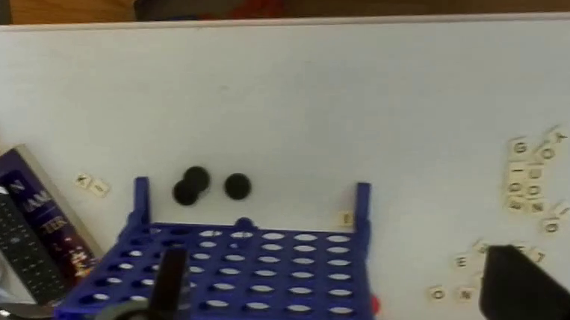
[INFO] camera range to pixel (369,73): 609 mm
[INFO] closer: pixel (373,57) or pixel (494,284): pixel (494,284)
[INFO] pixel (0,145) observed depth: 658 mm
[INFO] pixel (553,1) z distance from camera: 1211 mm
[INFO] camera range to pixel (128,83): 630 mm
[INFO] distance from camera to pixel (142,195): 647 mm
